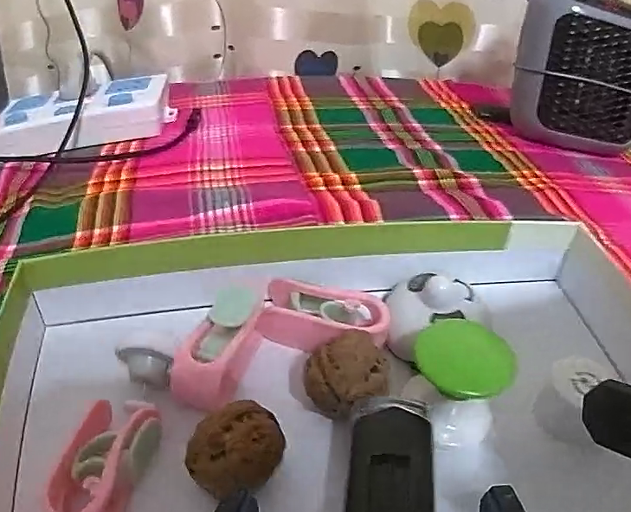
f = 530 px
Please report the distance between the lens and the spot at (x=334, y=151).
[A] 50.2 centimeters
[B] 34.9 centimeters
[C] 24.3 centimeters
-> [B]
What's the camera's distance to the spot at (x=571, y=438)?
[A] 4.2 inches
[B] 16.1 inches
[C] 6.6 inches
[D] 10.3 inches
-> [C]
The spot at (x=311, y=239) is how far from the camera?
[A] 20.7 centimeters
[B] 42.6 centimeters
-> [A]
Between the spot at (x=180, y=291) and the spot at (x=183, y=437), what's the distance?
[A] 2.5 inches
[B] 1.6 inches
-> [A]
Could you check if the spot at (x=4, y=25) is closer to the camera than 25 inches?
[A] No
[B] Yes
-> [B]
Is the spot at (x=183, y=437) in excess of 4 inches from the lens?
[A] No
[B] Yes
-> [B]
